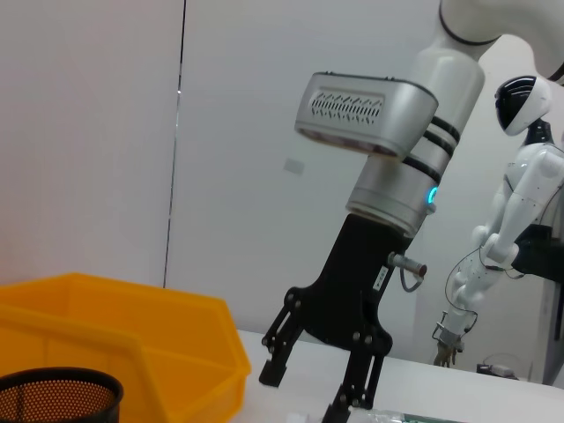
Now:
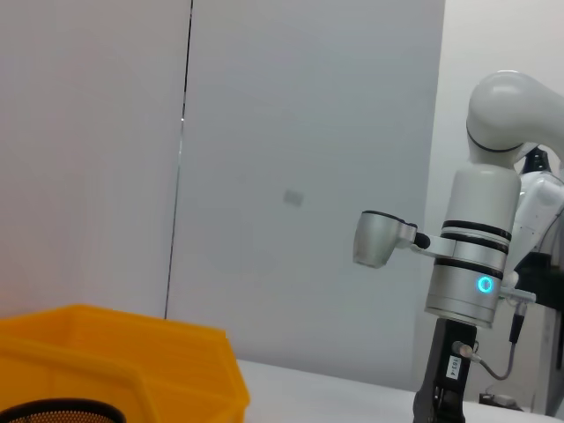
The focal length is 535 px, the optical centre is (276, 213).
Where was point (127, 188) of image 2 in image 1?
[123, 156]
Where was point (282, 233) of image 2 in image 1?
[282, 202]
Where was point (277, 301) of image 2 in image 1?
[277, 272]
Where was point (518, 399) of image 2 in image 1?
[516, 370]
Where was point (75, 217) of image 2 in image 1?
[69, 185]
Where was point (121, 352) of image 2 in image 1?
[119, 321]
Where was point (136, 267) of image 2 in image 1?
[133, 237]
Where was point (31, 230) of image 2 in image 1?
[24, 197]
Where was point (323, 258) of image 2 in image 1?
[324, 228]
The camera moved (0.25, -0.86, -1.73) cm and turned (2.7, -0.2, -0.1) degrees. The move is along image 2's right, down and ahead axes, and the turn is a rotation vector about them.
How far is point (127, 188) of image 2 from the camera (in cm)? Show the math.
Match in image 1: (123, 156)
Lens distortion: small
Corrected for the turn = (123, 156) rotated by (-2.7, 0.2, 0.1) degrees = (126, 181)
Disparity in y = 181 − 188 = -7 px, too small to triangulate
Depth ≈ 76.7 cm
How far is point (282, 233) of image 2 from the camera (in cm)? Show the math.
Match in image 1: (282, 202)
Lens distortion: small
Corrected for the turn = (282, 202) rotated by (-2.7, 0.2, 0.1) degrees = (284, 227)
Disparity in y = 227 − 233 = -6 px, too small to triangulate
Depth ≈ 86.6 cm
